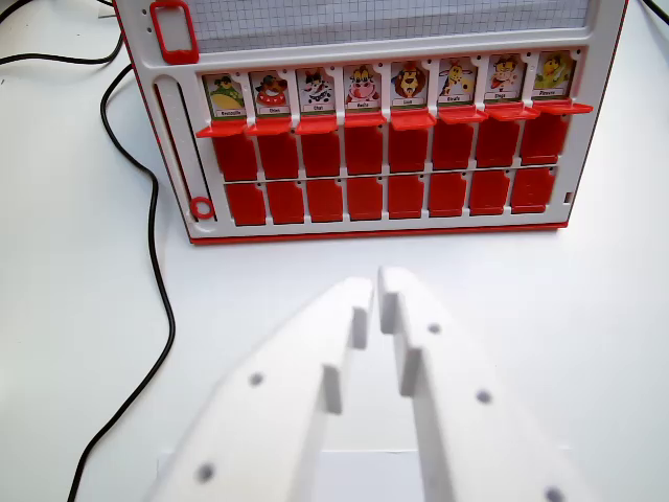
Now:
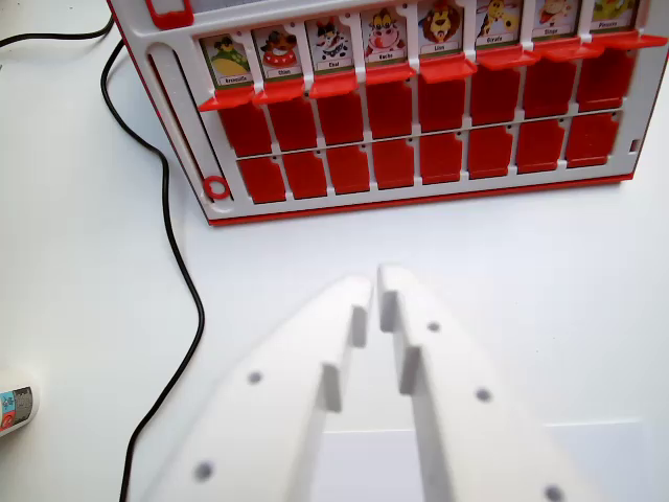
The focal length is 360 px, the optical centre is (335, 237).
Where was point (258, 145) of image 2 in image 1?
[245, 172]
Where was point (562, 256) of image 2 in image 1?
[509, 289]
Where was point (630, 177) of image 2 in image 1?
[565, 225]
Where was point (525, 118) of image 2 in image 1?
[476, 167]
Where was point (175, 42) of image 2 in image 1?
[180, 76]
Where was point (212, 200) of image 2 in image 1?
[197, 219]
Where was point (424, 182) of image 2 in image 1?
[391, 217]
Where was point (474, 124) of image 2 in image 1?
[434, 169]
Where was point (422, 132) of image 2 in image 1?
[390, 172]
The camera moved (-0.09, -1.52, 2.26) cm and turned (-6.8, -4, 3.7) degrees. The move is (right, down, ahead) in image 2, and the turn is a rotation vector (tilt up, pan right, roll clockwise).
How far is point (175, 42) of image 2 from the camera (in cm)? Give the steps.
In image 1: (180, 76)
Lens distortion: small
Without the rotation = (180, 76) rotated by (6.8, 4, -3.7) degrees = (189, 37)
Shift in x = 189 - 175 = 14 px
Pixels from centre = 189 - 335 = -146 px
Depth = (focal length * move right - pixels from centre * move ahead) / shift = (360 * (-0.09) - (-146) * 2.26) / 14 = (-32.4 - (-329.96)) / 14 = 297.56 / 14 = 21.3 cm
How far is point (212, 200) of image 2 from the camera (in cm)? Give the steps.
In image 1: (197, 219)
Lens distortion: small
Without the rotation = (197, 219) rotated by (6.8, 4, -3.7) degrees = (222, 185)
Shift in y = 185 - 200 = -15 px
Pixels from centre = 185 - 237 = -52 px
Depth = (focal length * move down - pixels from centre * move ahead) / shift = (360 * (-1.52) - (-52) * 2.26) / (-15) = (-547.2 - (-117.52)) / (-15) = -429.68 / (-15) = 28.6 cm
